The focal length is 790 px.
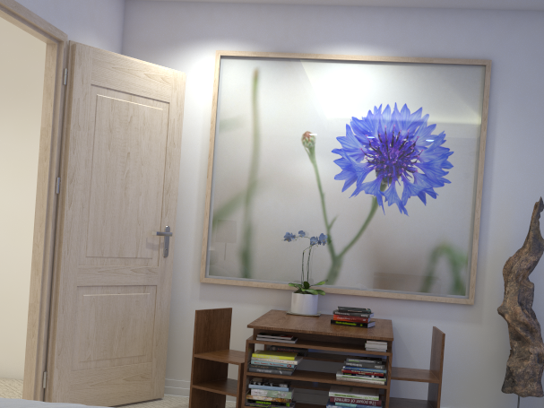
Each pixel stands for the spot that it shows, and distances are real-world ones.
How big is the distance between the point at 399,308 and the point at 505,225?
0.80 metres

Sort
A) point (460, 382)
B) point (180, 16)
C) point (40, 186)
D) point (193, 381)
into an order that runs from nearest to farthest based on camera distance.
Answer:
point (40, 186)
point (193, 381)
point (460, 382)
point (180, 16)

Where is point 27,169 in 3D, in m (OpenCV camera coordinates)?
(-1.60, -0.22, 5.19)

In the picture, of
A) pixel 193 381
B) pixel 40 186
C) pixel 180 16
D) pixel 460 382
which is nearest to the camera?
pixel 40 186

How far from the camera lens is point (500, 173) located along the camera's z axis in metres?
4.78

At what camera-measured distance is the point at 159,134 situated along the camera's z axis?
15.6 ft

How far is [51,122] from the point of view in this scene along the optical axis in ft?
13.8

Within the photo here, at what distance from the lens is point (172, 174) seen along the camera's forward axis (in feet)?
15.9

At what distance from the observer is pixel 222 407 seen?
15.4ft

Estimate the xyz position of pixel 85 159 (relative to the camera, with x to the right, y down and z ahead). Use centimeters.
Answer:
(-102, -24, 432)

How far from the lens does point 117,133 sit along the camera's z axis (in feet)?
14.8

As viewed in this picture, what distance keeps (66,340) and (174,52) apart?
1.96 m

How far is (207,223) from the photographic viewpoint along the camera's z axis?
16.3ft

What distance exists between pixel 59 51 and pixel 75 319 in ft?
4.73

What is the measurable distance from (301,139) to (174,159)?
31.3 inches

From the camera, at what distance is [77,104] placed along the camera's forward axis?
4272 millimetres

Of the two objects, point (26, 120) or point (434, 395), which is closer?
point (434, 395)

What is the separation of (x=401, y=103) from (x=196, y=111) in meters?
1.27

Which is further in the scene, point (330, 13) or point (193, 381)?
point (330, 13)

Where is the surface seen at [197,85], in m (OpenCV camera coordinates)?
(-0.47, -0.75, 5.06)

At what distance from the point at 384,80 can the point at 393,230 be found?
3.00 feet

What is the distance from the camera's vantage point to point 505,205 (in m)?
4.77

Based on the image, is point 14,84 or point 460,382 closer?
point 460,382
